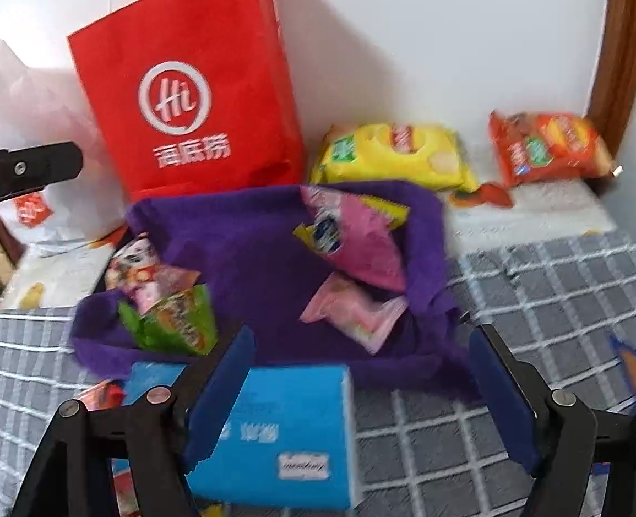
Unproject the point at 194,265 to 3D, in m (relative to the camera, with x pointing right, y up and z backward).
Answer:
(-0.133, -0.009, -0.348)

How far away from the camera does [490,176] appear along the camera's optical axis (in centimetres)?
39.0

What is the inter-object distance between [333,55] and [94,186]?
1.164ft

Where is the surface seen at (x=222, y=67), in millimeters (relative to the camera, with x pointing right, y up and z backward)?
(-97, 179, -280)

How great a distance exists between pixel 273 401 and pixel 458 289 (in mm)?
182

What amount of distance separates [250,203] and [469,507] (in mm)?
353

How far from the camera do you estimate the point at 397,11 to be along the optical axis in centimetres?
32.1

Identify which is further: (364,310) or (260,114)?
(260,114)

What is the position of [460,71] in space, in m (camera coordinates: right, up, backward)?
(0.183, 0.248, -0.371)

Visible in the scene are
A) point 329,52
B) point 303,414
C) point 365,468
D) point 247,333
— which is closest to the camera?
point 247,333

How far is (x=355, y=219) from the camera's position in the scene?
10.61 inches

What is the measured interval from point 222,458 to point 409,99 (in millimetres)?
445

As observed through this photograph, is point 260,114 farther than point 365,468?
Yes

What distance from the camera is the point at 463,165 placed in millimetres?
368

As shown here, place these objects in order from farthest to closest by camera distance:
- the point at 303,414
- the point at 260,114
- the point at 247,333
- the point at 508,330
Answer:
the point at 260,114 > the point at 508,330 > the point at 303,414 > the point at 247,333

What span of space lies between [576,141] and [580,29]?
0.17 metres

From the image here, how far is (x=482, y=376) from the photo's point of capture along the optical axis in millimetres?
91

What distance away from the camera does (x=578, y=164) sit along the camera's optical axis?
341mm

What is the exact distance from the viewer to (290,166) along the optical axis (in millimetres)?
366

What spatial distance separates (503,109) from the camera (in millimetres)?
403

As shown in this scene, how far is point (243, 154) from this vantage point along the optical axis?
1.147ft

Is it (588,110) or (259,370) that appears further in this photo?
(588,110)

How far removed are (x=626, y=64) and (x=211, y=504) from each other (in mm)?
679
